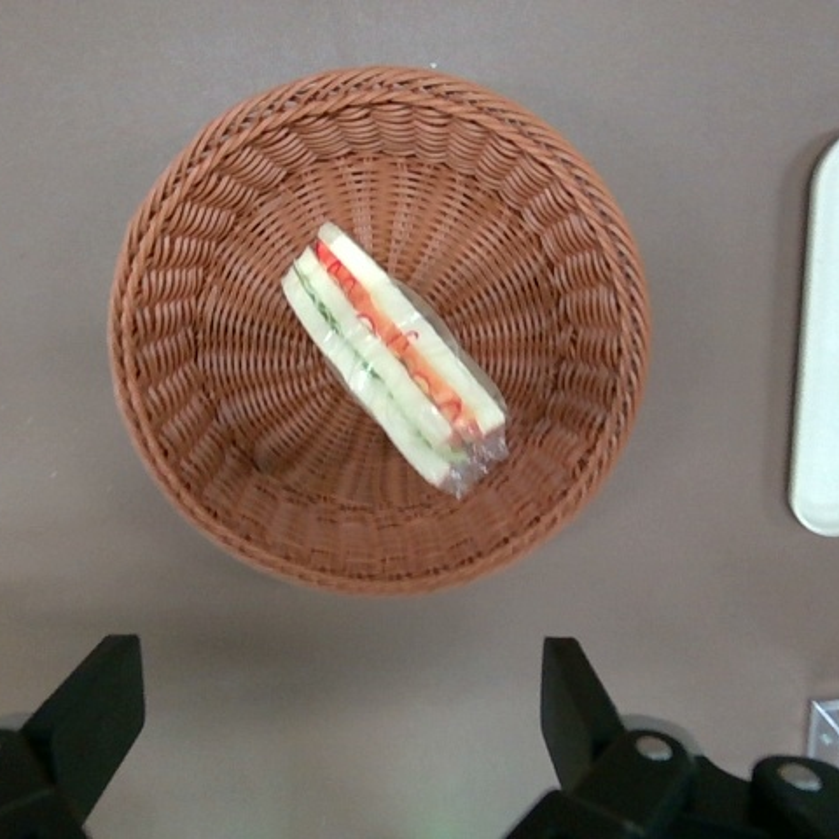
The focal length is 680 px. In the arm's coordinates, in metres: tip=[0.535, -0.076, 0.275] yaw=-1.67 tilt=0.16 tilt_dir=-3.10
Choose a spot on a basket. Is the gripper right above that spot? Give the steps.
Basket: pixel (184, 437)
Going straight down, the gripper lands at: (365, 373)
Error right in the image ≈ -0.106 m
Error up in the image ≈ -0.027 m
Image right, in the arm's axes = (cos(yaw), sin(yaw)) = (cos(-1.67), sin(-1.67)) = (-0.099, -0.995)
Image up, in the arm's axes = (-sin(yaw), cos(yaw)) = (0.995, -0.099)
Move = error right × image right + error up × image up = -0.106 × (-0.099, -0.995) + (-0.027) × (0.995, -0.099) = (-0.016, 0.108) m
Target = tip + move = (0.535, -0.076) + (-0.016, 0.108) = (0.519, 0.032) m
Length of the move = √((-0.016)² + 0.108²) = 0.109 m
Lined up (within 0.02 m)? 0.109 ≥ 0.02, so no
